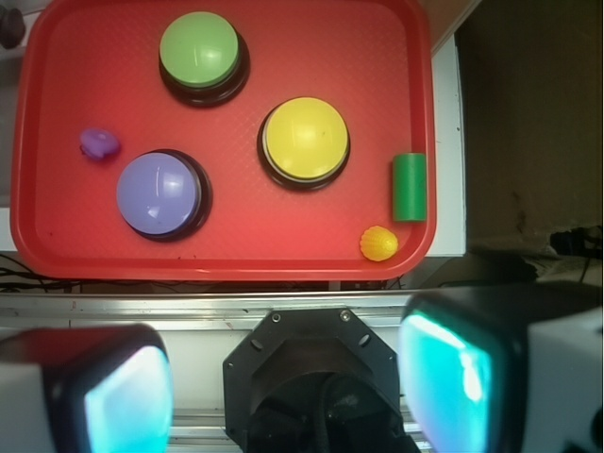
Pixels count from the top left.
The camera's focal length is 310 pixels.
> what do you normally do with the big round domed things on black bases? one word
Press
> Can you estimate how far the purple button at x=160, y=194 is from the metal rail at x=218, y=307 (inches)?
The metal rail at x=218, y=307 and the purple button at x=160, y=194 sit about 4.6 inches from each other.
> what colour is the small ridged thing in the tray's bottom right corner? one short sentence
It's a yellow-orange colour.
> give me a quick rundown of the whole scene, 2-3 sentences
A red tray holds three round domed buttons in green, yellow and purple, plus a green cylinder and two small toy-like pieces, one purple and one yellow-orange. Below it are metal rails and a black mounting plate. Two gripper fingers with glowing cyan pads show at the bottom left and right.
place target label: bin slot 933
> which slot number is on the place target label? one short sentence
The place target is slot 933.
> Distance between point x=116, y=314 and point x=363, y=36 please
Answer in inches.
Straight-line distance, point x=116, y=314 to point x=363, y=36: 14.8 inches.
